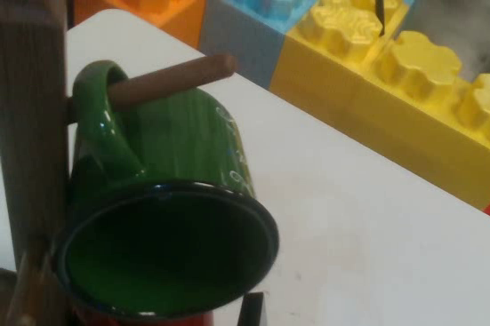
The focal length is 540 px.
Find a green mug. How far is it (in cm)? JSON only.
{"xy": [166, 237], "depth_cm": 27.6}
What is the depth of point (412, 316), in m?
0.52
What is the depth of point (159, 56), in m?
0.64
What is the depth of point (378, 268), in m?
0.55
